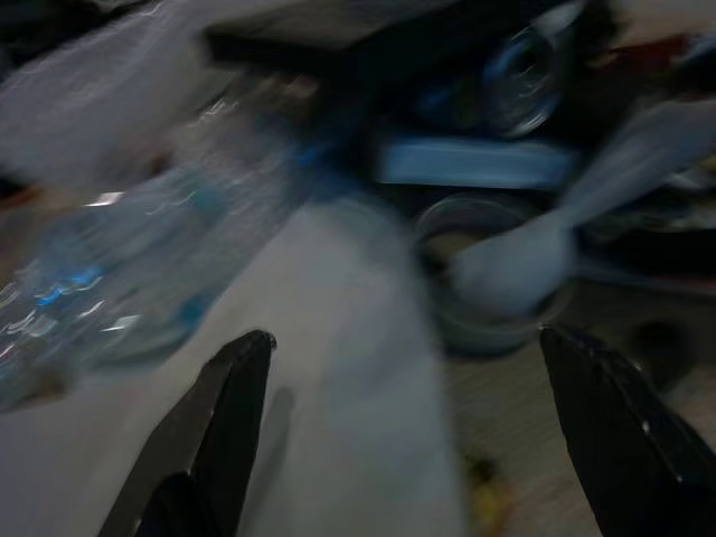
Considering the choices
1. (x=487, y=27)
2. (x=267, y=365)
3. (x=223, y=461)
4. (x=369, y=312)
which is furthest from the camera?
(x=487, y=27)

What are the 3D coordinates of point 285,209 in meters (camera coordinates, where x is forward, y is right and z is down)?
(0.205, -0.033, -0.027)

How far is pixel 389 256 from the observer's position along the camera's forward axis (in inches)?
6.78

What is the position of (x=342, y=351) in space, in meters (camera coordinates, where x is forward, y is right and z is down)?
(0.136, -0.005, 0.024)

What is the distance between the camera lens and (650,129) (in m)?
0.200

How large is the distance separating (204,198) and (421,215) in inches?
4.08

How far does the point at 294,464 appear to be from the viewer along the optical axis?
115mm

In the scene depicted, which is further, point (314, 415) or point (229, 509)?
point (314, 415)

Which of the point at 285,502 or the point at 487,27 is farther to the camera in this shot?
the point at 487,27

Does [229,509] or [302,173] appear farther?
[302,173]

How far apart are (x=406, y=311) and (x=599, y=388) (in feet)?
0.251

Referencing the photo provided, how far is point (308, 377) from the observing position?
0.429 ft

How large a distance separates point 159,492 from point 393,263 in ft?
0.390

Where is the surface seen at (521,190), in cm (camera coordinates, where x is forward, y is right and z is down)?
(22.9, 8.2, -4.0)

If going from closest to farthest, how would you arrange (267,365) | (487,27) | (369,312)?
(267,365)
(369,312)
(487,27)

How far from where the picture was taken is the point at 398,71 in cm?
18.0

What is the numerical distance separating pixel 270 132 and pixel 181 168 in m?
0.046

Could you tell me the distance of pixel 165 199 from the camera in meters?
0.208

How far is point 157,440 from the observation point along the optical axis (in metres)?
0.070

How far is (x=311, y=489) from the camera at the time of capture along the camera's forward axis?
0.365 ft

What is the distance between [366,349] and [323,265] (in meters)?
0.038

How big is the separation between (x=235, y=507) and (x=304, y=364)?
0.184ft

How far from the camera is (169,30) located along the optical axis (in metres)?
0.242
